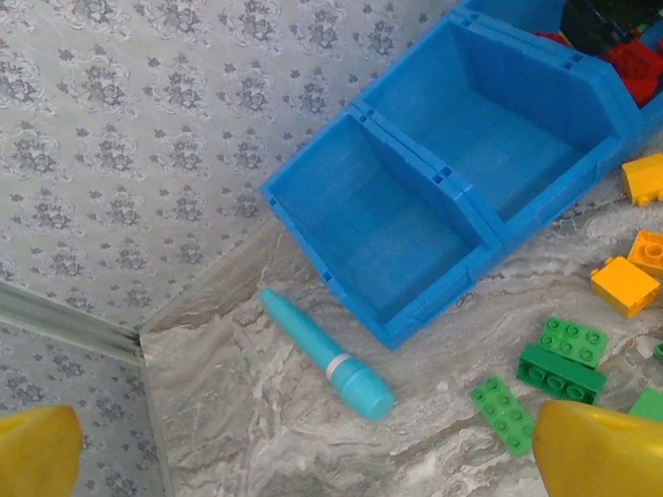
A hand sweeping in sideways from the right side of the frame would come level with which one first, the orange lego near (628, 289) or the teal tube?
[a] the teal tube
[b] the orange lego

b

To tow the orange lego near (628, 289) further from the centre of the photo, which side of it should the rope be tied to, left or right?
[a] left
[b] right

b

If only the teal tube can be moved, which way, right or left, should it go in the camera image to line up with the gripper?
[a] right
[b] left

b

